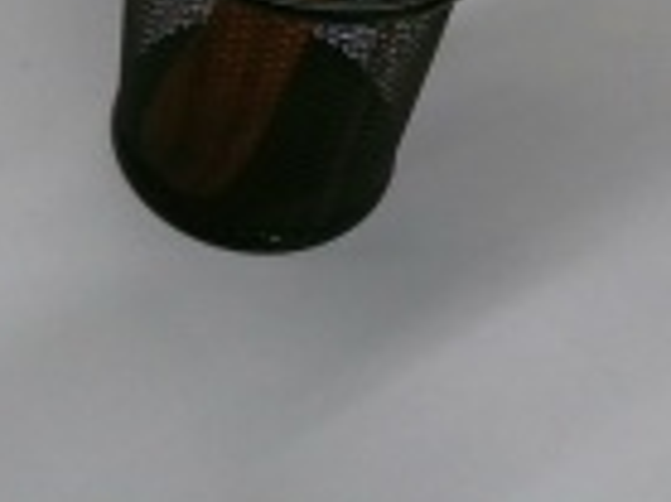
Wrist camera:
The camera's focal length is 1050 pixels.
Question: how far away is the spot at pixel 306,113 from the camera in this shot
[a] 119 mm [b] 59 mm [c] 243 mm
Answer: [c]

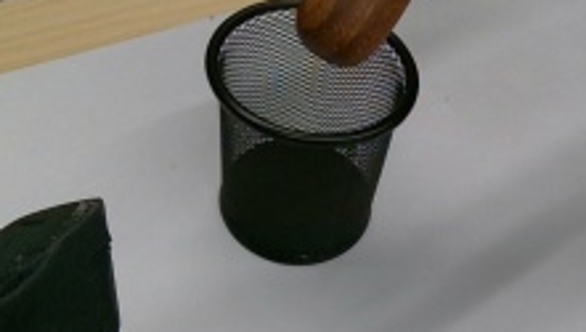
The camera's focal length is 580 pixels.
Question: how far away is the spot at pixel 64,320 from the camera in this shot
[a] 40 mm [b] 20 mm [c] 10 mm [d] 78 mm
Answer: [d]

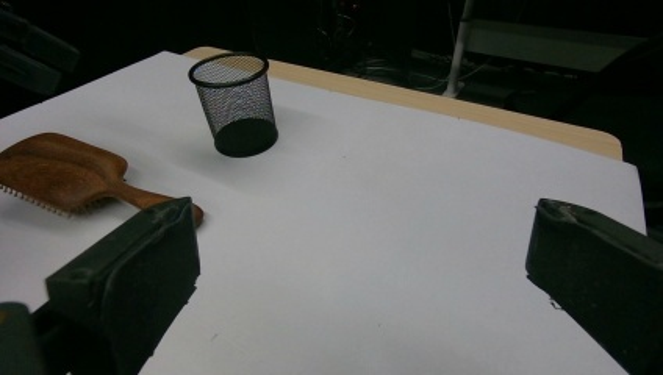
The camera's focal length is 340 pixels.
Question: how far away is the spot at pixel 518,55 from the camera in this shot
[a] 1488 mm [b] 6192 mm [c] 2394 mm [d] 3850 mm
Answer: [a]

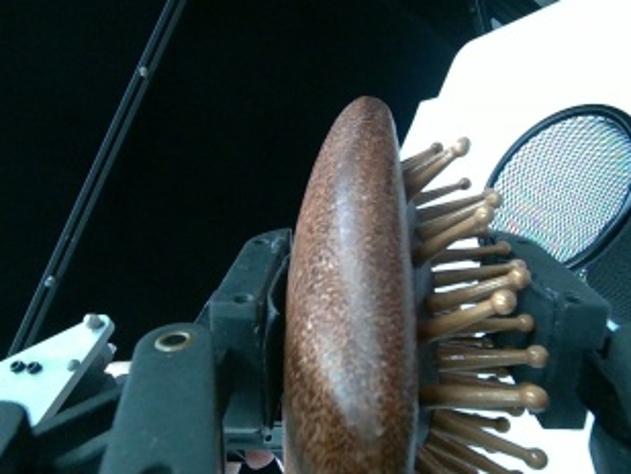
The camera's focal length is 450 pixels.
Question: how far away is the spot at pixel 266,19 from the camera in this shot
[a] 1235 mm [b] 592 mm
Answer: [a]

